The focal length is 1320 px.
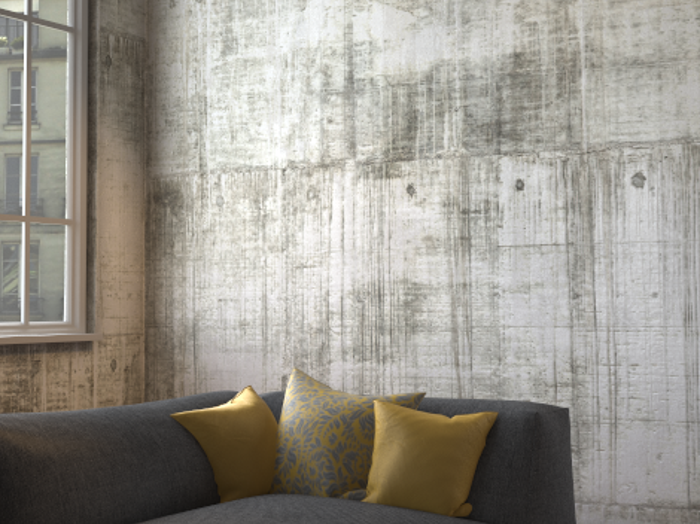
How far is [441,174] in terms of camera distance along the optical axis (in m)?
6.61

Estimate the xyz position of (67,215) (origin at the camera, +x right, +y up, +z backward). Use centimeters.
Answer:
(-150, 25, -712)

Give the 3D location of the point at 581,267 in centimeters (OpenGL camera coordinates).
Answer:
(110, -2, -622)

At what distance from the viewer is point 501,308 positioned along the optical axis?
642cm

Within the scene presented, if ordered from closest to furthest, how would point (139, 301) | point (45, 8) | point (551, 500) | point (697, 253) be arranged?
point (551, 500) < point (697, 253) < point (45, 8) < point (139, 301)

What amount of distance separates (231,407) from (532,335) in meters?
2.70

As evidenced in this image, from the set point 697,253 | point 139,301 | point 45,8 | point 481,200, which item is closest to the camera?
point 697,253

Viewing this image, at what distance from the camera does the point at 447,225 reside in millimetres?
6581

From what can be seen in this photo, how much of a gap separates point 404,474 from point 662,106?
301 cm

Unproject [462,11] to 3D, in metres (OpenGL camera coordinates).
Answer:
(0.56, 1.26, -6.57)

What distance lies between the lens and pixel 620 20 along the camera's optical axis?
6.15m

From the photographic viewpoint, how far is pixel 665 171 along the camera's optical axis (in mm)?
6020

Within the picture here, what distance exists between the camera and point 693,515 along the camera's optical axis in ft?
19.4

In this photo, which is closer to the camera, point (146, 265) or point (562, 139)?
point (562, 139)

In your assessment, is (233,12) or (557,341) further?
(233,12)

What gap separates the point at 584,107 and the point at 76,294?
9.44ft

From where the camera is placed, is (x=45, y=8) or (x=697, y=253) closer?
(x=697, y=253)

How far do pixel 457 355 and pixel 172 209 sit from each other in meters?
1.94

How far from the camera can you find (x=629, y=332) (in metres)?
6.09

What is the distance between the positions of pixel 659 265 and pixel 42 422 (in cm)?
340

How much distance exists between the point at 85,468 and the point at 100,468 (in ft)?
0.16

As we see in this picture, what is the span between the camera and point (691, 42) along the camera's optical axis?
597cm

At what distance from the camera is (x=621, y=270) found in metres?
6.12
